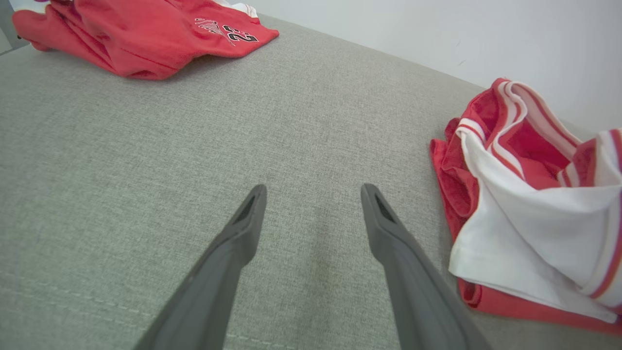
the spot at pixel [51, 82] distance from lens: 6.5 inches.
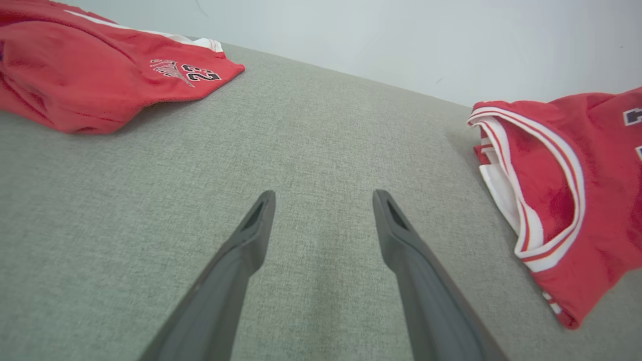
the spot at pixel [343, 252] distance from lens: 6.1 inches.
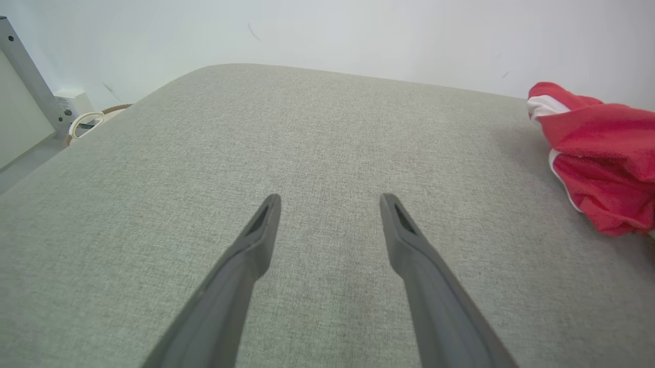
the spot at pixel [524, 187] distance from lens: 7.7 inches.
